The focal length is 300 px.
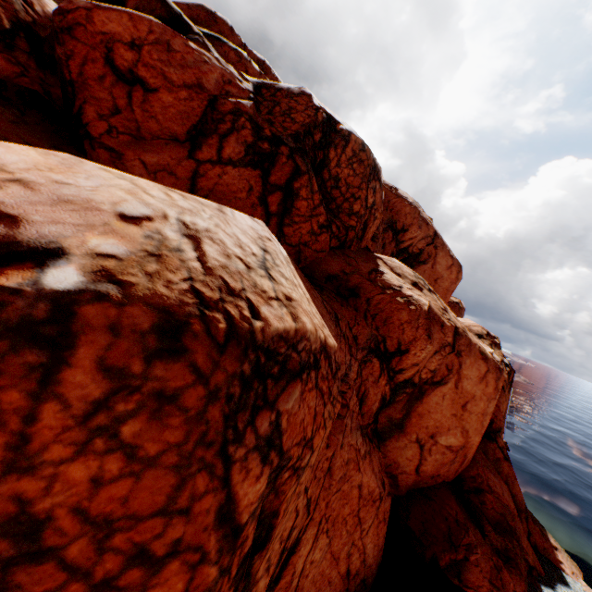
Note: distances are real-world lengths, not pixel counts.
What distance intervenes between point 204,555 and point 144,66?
1408 cm

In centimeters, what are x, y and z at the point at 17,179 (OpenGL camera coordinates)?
(-371, 155, -394)

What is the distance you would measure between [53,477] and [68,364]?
122cm

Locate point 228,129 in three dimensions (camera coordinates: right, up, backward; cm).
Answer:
(-269, 669, -1185)

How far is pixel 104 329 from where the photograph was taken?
324cm

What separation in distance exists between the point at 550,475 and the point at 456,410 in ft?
123

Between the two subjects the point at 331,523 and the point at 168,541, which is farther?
the point at 331,523

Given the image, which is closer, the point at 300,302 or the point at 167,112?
the point at 300,302

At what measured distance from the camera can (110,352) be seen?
3305mm

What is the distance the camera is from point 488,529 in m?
17.0

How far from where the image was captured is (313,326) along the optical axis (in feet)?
20.8

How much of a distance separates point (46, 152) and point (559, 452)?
7532 cm

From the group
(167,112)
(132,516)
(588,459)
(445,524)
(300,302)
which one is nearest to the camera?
(132,516)

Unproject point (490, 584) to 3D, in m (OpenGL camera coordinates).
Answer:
(9.95, -14.72, -15.12)

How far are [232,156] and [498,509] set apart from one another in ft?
84.3

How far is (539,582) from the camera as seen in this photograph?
1866 cm

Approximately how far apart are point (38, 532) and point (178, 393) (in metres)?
1.92

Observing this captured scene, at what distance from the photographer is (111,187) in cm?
496

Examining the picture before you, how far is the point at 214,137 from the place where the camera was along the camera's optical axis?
1175 centimetres

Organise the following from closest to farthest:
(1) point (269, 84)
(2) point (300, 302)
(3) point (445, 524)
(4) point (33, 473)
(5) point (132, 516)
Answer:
1. (4) point (33, 473)
2. (5) point (132, 516)
3. (2) point (300, 302)
4. (1) point (269, 84)
5. (3) point (445, 524)

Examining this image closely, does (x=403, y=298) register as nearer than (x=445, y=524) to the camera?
Yes

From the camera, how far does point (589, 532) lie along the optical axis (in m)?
30.2

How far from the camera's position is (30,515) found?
310 centimetres
